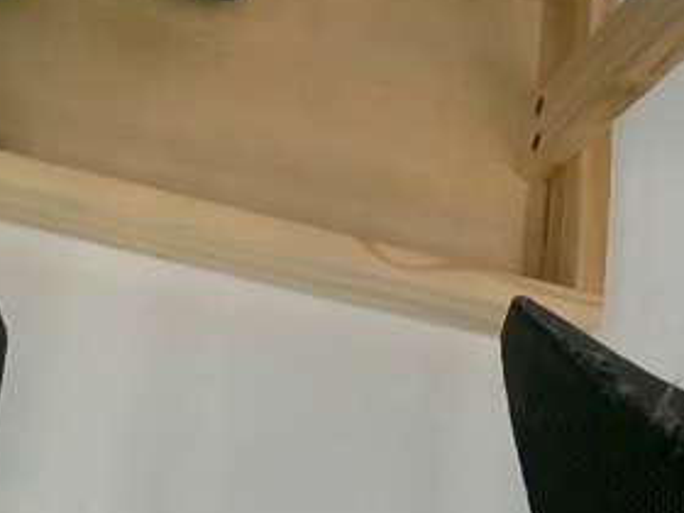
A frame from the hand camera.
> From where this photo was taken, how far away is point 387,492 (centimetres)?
47.7
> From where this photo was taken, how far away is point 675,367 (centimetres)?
54.0
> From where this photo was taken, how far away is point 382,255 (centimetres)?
46.1
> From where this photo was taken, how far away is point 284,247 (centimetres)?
45.1
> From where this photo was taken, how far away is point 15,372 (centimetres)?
45.1
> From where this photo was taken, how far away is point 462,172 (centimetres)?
54.1
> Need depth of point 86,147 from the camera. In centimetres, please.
49.2
